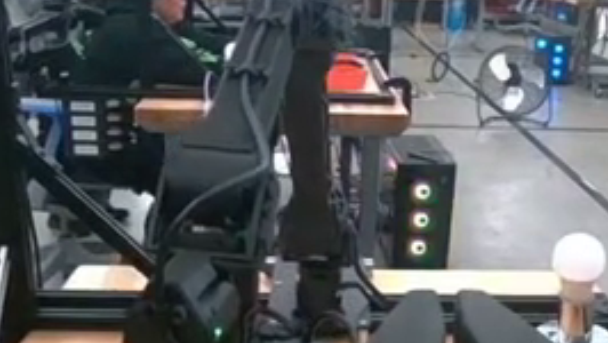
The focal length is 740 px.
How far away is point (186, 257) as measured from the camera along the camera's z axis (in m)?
0.496

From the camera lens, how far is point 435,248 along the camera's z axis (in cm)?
319.4

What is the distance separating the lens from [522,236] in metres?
3.613

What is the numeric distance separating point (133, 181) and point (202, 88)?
0.375 metres

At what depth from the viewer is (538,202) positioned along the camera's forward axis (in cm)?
412.7

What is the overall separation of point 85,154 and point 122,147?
0.397 ft

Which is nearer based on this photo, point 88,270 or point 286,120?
point 286,120

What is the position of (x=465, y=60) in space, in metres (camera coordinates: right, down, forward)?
(1.206, -0.821, 5.459)

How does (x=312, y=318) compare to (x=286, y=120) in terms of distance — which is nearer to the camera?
(x=286, y=120)

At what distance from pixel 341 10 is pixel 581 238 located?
0.371 metres

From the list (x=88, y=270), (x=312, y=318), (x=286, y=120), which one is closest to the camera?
(x=286, y=120)

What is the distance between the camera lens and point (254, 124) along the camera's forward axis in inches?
21.62

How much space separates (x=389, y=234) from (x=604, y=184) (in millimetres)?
1911

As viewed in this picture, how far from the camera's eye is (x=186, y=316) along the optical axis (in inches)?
18.10

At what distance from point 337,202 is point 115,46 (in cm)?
170.7

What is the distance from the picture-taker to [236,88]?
576 millimetres

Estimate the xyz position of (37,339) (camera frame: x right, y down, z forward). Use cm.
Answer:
(-31.6, 20.2, 89.4)

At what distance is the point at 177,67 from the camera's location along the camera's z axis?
96.07 inches

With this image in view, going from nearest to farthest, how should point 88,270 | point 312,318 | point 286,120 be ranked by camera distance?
point 286,120
point 312,318
point 88,270

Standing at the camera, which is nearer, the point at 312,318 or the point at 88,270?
the point at 312,318

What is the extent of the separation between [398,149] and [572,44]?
2.889 meters

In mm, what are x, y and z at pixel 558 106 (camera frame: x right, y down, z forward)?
(2063, -525, 5847)

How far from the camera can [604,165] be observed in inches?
186.82
